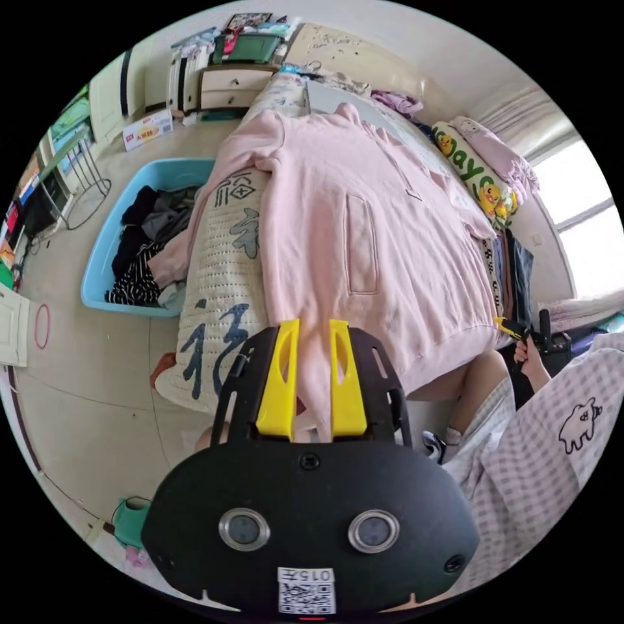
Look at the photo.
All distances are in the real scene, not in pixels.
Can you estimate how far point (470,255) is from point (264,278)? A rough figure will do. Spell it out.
fifty-eight centimetres
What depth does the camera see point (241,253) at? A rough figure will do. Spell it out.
twenty centimetres
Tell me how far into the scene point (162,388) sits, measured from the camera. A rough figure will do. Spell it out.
twenty centimetres
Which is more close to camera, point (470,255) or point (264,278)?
point (264,278)
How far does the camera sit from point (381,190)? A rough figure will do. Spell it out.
thirty centimetres
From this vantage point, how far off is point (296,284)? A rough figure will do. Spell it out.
nineteen centimetres
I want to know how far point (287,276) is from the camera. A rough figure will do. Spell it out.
nineteen centimetres
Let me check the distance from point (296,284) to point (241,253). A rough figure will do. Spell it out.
eight centimetres
